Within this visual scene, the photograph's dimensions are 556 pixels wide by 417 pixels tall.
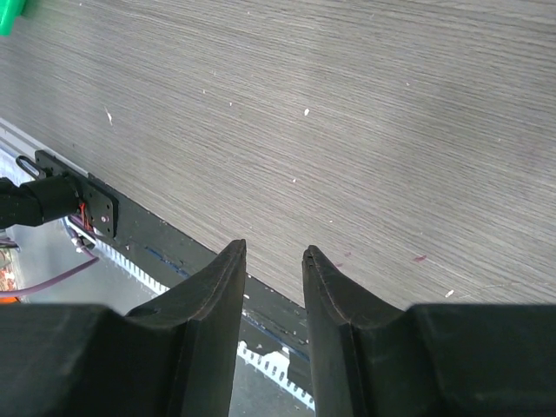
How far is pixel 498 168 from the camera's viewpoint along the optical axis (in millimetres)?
223

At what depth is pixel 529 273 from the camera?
0.232 m

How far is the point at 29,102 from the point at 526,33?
0.624 m

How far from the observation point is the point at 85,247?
1.845ft

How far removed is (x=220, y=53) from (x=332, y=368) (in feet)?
0.998

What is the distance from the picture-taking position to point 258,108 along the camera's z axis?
12.05 inches

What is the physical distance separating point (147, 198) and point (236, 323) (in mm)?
359

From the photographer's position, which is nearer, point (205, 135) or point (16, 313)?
point (16, 313)

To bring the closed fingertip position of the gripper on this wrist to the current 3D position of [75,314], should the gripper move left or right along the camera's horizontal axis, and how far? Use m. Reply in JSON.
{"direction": "left", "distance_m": 0.018}

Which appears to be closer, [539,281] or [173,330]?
[173,330]

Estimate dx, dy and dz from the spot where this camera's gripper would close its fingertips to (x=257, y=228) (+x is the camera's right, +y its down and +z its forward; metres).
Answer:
(-0.020, 0.002, 0.203)

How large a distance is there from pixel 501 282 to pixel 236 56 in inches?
11.03

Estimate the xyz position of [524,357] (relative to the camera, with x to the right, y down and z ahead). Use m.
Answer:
(0.023, 0.014, 0.032)

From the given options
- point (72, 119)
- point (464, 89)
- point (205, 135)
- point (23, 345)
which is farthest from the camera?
point (72, 119)

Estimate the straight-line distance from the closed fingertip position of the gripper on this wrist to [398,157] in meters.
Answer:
0.151

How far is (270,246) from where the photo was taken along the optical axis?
0.350 meters

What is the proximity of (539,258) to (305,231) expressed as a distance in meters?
0.179

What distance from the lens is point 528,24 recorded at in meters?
0.193

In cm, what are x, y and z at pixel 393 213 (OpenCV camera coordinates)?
(9.1, 0.4, 27.0)

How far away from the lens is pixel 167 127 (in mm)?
376

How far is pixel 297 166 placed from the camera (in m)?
0.304

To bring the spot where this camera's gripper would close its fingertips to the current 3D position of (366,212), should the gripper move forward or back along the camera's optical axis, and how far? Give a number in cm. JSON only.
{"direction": "forward", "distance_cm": 13.3}

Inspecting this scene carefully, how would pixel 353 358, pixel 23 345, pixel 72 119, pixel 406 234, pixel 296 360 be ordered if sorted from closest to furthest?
pixel 23 345, pixel 353 358, pixel 406 234, pixel 296 360, pixel 72 119

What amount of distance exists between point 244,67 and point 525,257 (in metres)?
0.264

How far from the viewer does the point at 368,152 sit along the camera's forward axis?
0.266 metres

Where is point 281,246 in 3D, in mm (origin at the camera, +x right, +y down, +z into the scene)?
(3, 38, 343)

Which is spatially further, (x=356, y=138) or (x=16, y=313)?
(x=356, y=138)
